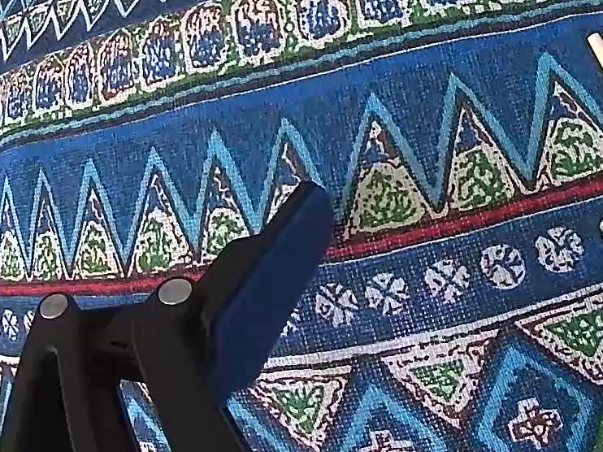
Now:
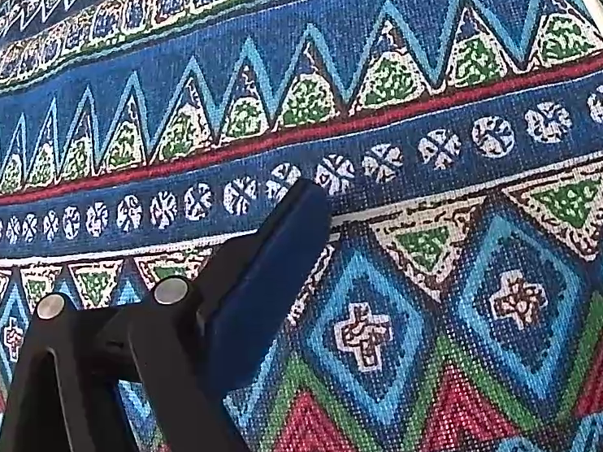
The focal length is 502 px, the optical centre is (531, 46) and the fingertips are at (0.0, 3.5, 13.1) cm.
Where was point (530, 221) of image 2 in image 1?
[544, 352]
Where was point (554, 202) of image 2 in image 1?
[567, 332]
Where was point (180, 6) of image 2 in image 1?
[129, 80]
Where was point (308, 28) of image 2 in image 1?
[283, 124]
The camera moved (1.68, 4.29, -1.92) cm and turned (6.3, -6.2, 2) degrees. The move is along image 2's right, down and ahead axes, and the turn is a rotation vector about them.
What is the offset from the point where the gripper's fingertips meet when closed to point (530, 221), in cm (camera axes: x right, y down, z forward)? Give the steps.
Same point in image 1: (544, 352)
Lens distortion: too large to triangulate
Estimated depth ~ 11.4 cm
Right of the camera ~ 0.0 cm
Down from the camera ~ 4.2 cm
Offset = (right, down, depth) - fingertips = (0.0, 4.2, 11.4) - (0.0, 3.5, 13.1) = (0.0, 0.7, -1.7) cm
Would closing now pinch that exact spot? yes
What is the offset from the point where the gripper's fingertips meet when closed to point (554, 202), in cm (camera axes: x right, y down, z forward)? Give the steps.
Same point in image 1: (567, 332)
Lens distortion: too large to triangulate
Estimated depth ~ 11.6 cm
Right of the camera = (x - centre x) * depth / focal length = (554 - 531) * 11.6 / 502 = 0.5 cm
Down from the camera = (y - centre y) * depth / focal length = (202 - 46) * 11.6 / 502 = 3.6 cm
Offset = (right, down, depth) - fingertips = (0.5, 3.6, 11.6) - (0.0, 3.5, 13.1) = (0.5, 0.1, -1.5) cm
Would closing now pinch that exact spot? yes
